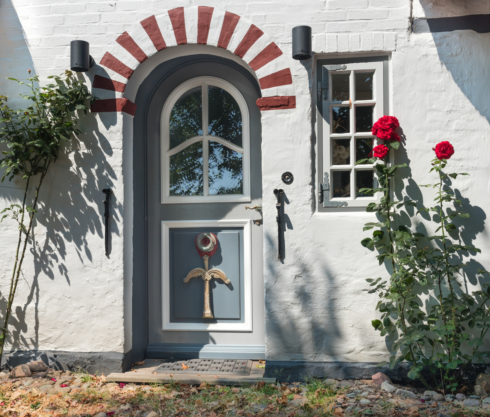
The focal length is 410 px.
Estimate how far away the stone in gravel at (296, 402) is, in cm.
278.1
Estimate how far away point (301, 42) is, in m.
3.078
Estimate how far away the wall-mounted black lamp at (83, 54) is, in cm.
326.6
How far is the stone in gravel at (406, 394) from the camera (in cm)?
285.0
